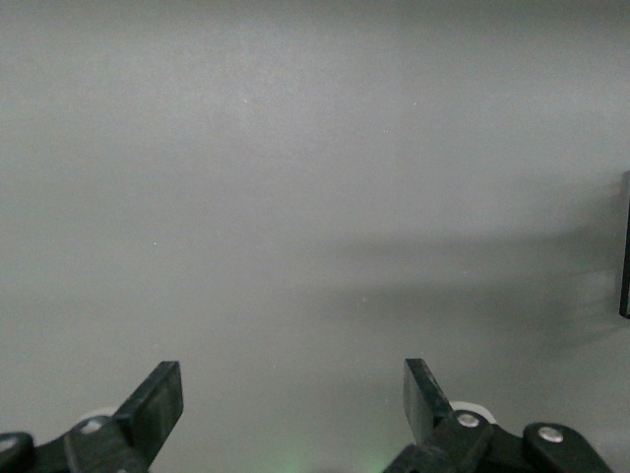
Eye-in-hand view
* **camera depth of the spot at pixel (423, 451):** 3.4 inches
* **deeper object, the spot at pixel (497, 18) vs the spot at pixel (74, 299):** the spot at pixel (74, 299)
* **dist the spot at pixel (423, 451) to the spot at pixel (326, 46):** 20.4 inches
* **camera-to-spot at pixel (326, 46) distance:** 19.8 inches
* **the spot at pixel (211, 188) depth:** 21.7 inches
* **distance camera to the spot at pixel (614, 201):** 21.4 inches
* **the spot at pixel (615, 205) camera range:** 21.4 inches
